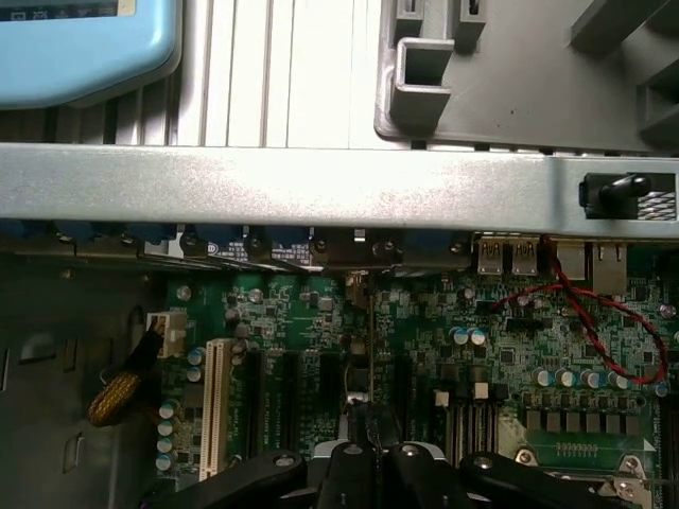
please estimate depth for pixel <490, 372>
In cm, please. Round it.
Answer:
23
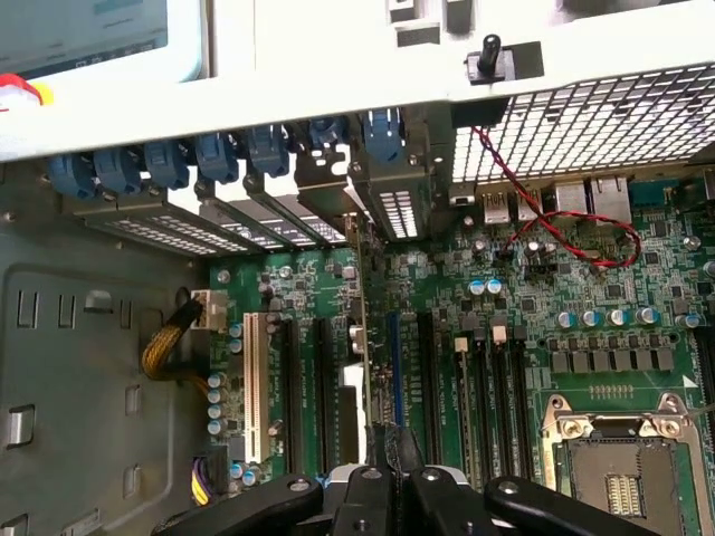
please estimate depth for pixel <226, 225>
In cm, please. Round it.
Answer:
22
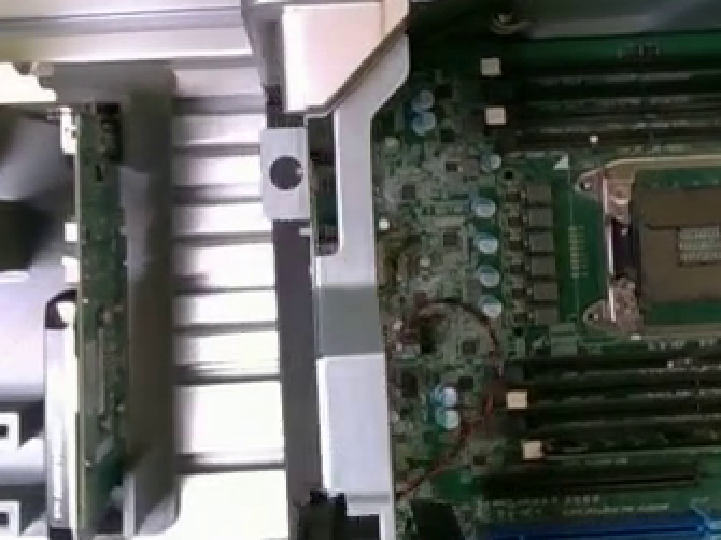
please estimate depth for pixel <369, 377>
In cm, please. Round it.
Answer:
21
